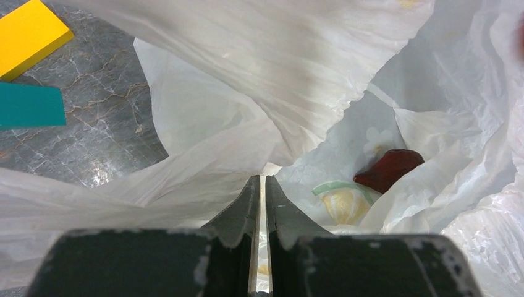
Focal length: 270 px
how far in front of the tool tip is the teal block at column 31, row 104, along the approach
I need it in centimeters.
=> 5 centimeters
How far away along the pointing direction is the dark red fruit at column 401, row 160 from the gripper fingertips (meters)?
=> 0.08 meters
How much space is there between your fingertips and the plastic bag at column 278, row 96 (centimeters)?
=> 6 centimeters
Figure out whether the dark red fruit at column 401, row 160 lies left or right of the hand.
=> Right
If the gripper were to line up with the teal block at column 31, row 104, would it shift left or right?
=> Left
